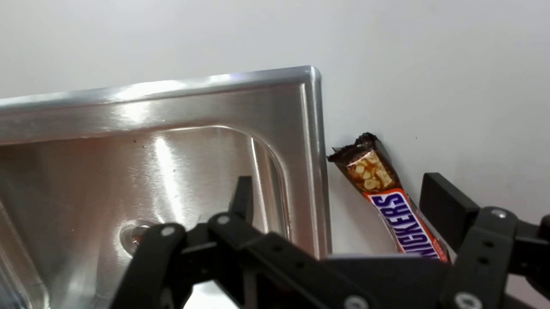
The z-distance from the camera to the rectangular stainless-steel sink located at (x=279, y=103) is 21.5 centimeters.
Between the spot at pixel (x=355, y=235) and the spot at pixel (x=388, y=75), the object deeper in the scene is the spot at pixel (x=355, y=235).
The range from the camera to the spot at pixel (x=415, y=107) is 21.0 centimeters.
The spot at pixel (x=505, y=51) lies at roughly 19.1 centimeters from the camera.
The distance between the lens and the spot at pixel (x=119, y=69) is 21.9 centimeters.
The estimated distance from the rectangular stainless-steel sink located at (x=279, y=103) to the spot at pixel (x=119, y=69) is 11.4 centimeters.
